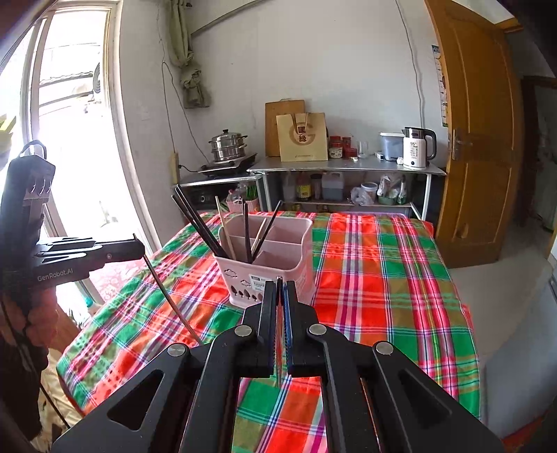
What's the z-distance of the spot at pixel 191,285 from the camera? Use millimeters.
Roughly 435 millimeters.

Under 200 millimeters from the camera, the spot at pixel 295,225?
No.

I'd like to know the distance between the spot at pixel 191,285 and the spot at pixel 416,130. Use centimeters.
Roughly 124.1 centimeters.

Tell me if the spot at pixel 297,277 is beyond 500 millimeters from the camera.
No.

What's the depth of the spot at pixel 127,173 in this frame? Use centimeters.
Roughly 115.1 centimeters.

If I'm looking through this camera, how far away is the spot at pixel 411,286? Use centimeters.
Roughly 34.2 centimeters.

